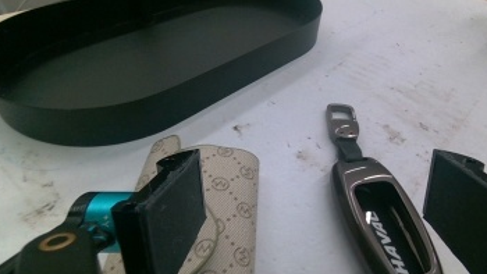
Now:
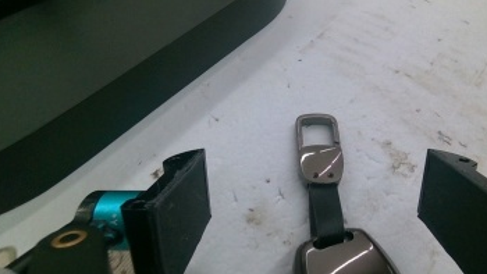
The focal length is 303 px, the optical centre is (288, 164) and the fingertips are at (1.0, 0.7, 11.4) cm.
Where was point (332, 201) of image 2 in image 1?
[353, 146]
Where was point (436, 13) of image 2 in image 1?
[418, 58]
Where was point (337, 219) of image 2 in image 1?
[358, 153]
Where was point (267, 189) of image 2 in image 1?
[309, 142]
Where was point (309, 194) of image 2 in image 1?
[337, 145]
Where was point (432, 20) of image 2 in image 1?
[415, 62]
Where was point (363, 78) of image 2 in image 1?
[370, 90]
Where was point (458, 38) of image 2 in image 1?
[433, 74]
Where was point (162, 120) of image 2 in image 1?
[236, 100]
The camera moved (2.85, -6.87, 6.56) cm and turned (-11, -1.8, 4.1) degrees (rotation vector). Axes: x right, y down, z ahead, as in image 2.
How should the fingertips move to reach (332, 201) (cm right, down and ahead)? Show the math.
Same point in image 1: (353, 146)
Lens distortion: small
With the camera's turn undone = (353, 146) rotated by (11, 1.8, -4.1) degrees = (362, 81)
Disparity in y = 81 - 201 = -120 px
Pixels from centre = 81 - 164 = -83 px
Depth = (focal length · move down - pixels from centre · move ahead) / disparity = (303 · (-6.87) - (-83) · 6.56) / (-120) = (-2081.61 - (-544.48)) / (-120) = -1537.13 / (-120) = 12.8 cm
Right of the camera = (x - centre x) · depth / focal length = (332 - 288) · 12.8 / 303 = 1.9 cm
Down from the camera = (y - centre y) · depth / focal length = (201 - 164) · 12.8 / 303 = 1.6 cm
Offset = (right, down, depth) - fingertips = (1.9, 1.6, 12.8) - (1.0, 0.7, 11.4) = (0.9, 0.9, 1.4) cm
Between the fingers? maybe
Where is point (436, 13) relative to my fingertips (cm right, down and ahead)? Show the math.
Same point in image 1: (418, 58)
Lens distortion: small
With the camera's turn undone = (418, 58) rotated by (11, 1.8, -4.1) degrees = (432, -26)
Disparity in y = -26 - 13 = -39 px
Pixels from centre = -26 - 164 = -190 px
Depth = (focal length · move down - pixels from centre · move ahead) / disparity = (303 · (-6.87) - (-190) · 6.56) / (-39) = (-2081.61 - (-1246.4)) / (-39) = -835.21 / (-39) = 21.4 cm
Right of the camera = (x - centre x) · depth / focal length = (436 - 288) · 21.4 / 303 = 10.5 cm
Down from the camera = (y - centre y) · depth / focal length = (13 - 164) · 21.4 / 303 = -10.7 cm
Offset = (right, down, depth) - fingertips = (10.5, -10.7, 21.4) - (1.0, 0.7, 11.4) = (9.5, -11.4, 10.0) cm
Between the fingers? no
